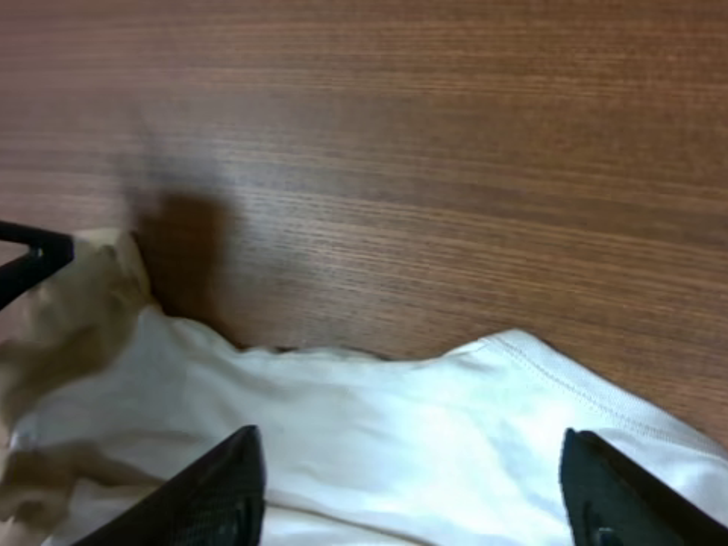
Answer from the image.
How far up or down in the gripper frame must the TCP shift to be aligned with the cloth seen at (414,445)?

It's 8.3 centimetres down in the gripper's frame.

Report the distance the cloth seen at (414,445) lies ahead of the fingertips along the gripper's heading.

8.8 centimetres in the pointing direction.

